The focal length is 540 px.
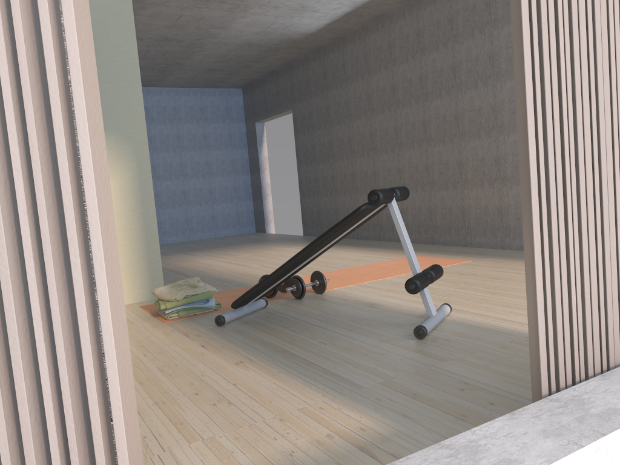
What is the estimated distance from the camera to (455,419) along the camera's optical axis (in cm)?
174

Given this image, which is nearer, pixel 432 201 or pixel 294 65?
pixel 432 201

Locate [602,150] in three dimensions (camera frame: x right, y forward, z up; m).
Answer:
(0.74, 1.36, 0.21)

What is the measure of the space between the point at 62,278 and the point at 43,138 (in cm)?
19

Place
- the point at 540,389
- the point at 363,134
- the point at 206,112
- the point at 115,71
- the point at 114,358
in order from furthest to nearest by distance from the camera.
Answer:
the point at 206,112 → the point at 363,134 → the point at 115,71 → the point at 540,389 → the point at 114,358

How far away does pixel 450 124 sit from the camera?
5761 mm

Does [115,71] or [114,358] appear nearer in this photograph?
[114,358]

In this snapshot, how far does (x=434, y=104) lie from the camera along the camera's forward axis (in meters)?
5.93

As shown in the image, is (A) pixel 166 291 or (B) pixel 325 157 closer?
(A) pixel 166 291

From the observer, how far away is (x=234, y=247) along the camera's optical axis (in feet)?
25.8

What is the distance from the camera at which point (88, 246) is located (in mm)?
795

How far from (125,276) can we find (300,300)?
1.44 meters

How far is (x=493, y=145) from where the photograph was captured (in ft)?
17.4

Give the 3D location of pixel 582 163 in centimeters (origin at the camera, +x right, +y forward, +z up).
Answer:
(67, 131, 17)

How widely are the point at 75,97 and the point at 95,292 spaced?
62 cm

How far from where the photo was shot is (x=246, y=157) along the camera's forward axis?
10.3 meters

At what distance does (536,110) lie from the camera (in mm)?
1231

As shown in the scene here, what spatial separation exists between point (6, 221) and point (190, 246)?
8107 mm

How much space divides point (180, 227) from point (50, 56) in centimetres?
924

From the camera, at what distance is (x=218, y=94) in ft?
32.9

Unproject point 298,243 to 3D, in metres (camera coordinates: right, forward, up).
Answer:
(-0.16, 7.73, -0.15)

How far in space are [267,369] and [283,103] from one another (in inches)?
279

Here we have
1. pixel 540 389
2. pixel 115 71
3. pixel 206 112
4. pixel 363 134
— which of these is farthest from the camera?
pixel 206 112
